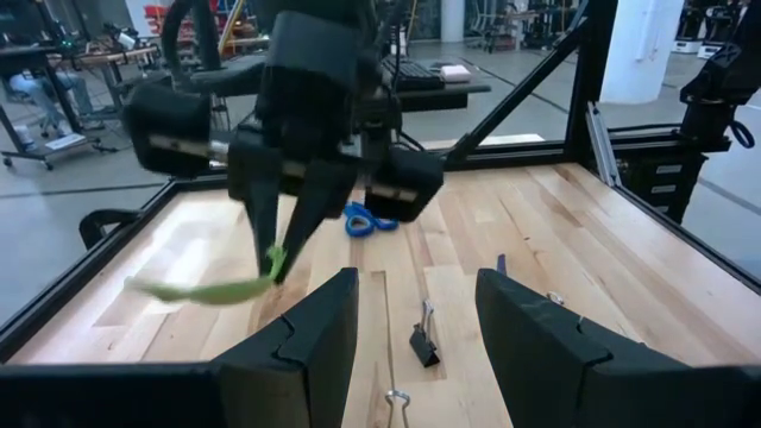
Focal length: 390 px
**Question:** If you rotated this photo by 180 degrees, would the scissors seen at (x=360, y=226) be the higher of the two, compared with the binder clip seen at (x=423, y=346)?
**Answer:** no

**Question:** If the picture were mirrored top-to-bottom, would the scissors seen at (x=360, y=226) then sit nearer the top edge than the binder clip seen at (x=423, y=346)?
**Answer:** no

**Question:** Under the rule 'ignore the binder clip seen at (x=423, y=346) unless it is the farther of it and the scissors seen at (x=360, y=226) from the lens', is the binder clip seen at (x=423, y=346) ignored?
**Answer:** yes

